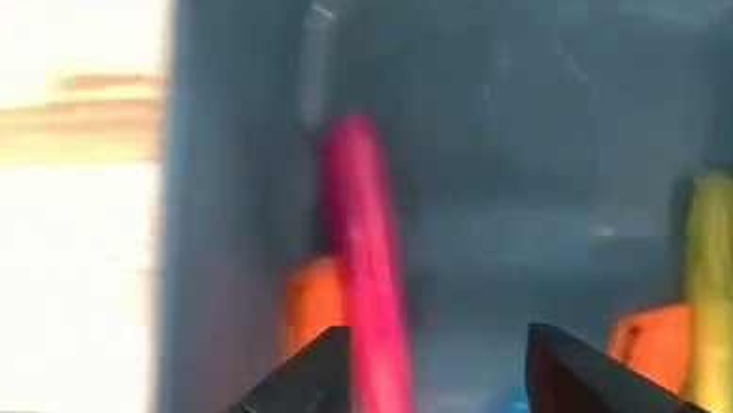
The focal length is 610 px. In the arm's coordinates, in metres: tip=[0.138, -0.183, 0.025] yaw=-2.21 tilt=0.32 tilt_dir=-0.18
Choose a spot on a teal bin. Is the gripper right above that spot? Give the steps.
Teal bin: at (566, 76)
Going straight down, the gripper lands at: (457, 310)
Gap right in the picture ≈ 0.024 m
Gap up in the picture ≈ 0.054 m
Picture right, in the arm's axes = (cos(yaw), sin(yaw)) = (cos(-2.21), sin(-2.21)) = (-0.597, -0.803)
Picture up, in the arm's axes = (-sin(yaw), cos(yaw)) = (0.803, -0.597)
Move = gap right * picture right + gap up * picture up = 0.024 * (-0.597, -0.803) + 0.054 * (0.803, -0.597) = (0.029, -0.052) m
Goal = tip + move = (0.138, -0.183) + (0.029, -0.052) = (0.167, -0.235) m
Length of the move = sqrt(0.029^2 + (-0.052)^2) = 0.060 m
Lined up (within 0.02 m)? 0.060 >= 0.02, so no
